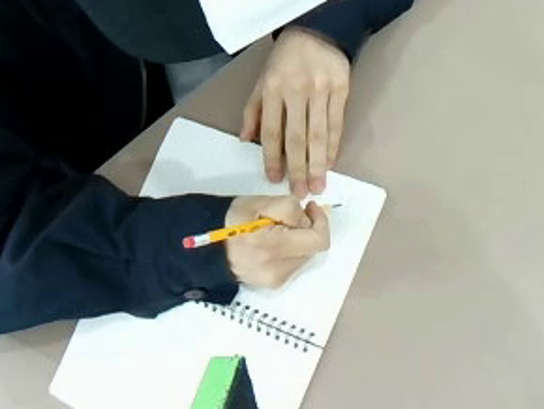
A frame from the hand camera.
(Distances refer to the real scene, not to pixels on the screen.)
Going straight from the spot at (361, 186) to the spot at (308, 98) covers 9 cm.
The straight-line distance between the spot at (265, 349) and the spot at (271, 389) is 3 cm.
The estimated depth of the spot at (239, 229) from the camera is 48 cm.
